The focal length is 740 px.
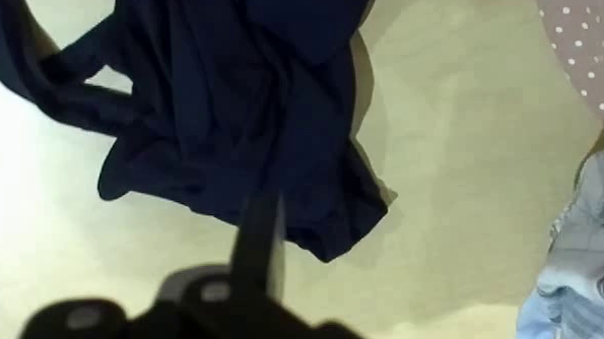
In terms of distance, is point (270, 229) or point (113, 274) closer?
point (270, 229)

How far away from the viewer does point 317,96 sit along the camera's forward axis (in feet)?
1.628

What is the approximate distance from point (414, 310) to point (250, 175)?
0.628 feet

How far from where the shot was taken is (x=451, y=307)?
59.2 cm

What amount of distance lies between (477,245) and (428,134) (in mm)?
100

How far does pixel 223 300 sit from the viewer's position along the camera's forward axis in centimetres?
11.5

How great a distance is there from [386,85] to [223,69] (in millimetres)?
125

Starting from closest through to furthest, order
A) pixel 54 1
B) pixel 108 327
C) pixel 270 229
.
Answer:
pixel 108 327
pixel 270 229
pixel 54 1

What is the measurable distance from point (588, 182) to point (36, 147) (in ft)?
1.252

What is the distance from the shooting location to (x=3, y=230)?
0.569 m

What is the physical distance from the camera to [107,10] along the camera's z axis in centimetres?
51.2

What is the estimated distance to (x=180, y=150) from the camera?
49.0cm

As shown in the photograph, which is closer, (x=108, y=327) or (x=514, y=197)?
(x=108, y=327)

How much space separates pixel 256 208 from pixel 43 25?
1.364 ft

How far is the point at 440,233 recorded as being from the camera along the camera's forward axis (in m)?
0.569

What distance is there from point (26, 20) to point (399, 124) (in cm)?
26.6

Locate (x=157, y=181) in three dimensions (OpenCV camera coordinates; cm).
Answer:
(-9.6, 0.8, 50.5)

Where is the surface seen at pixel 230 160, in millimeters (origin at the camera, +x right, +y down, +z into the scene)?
(-46, -6, 487)

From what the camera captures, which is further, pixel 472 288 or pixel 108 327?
pixel 472 288

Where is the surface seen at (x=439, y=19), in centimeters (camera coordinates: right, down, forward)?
(9.5, -10.4, 50.9)

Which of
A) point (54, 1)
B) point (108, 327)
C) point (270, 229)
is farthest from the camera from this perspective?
point (54, 1)

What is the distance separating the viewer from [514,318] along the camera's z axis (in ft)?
1.957

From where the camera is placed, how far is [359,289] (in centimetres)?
58.7
